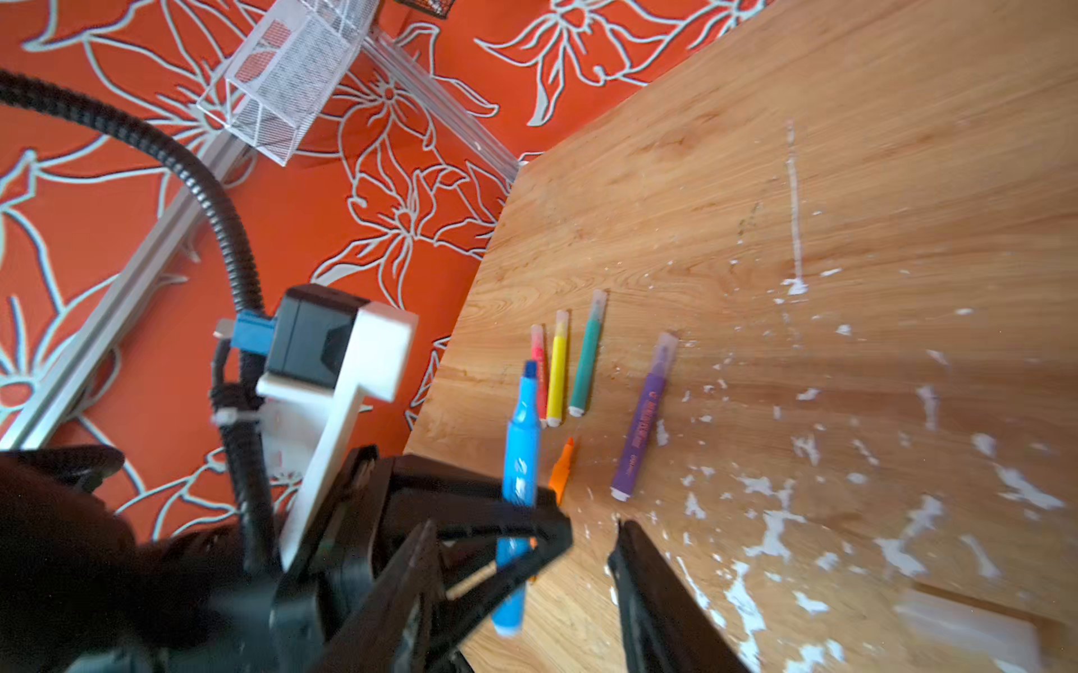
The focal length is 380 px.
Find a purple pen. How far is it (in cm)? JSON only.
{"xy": [623, 484], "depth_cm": 29.5}
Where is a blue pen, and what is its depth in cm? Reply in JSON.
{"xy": [522, 438], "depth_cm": 16.2}
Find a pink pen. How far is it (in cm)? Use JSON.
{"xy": [537, 328], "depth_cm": 49.1}
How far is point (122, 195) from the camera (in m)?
0.504
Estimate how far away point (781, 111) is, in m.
0.352
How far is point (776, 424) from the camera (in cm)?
24.4
